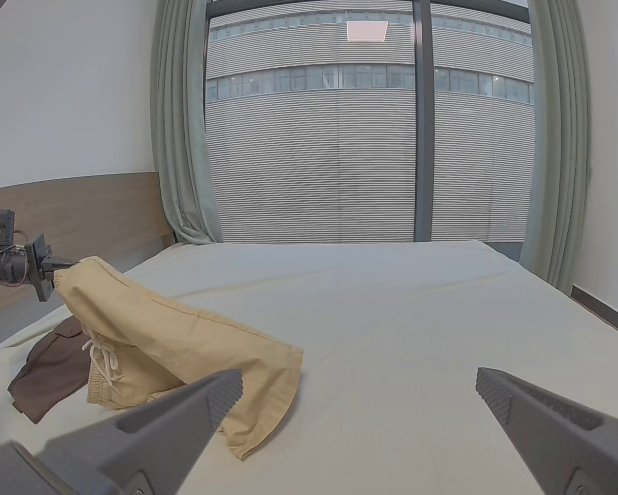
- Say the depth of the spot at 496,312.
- 59.1 centimetres
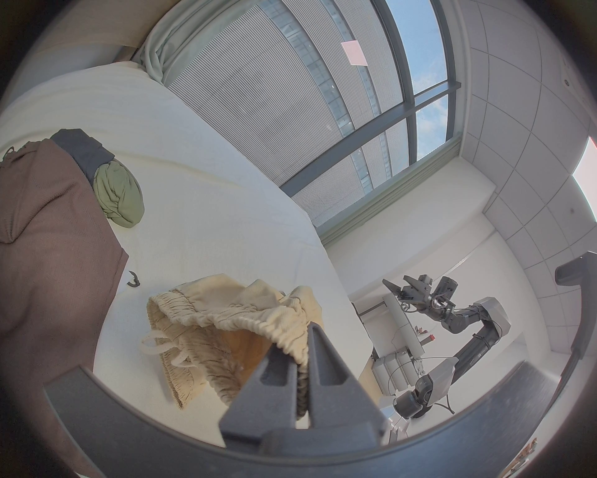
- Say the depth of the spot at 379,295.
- 222.5 centimetres
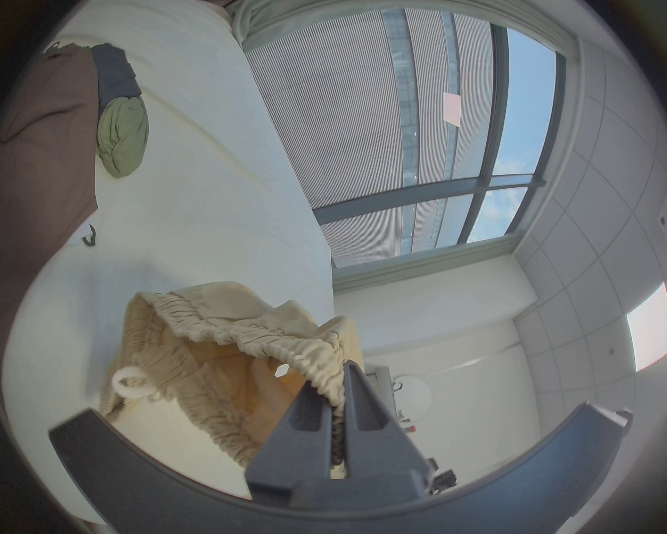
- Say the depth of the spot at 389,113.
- 91.4 centimetres
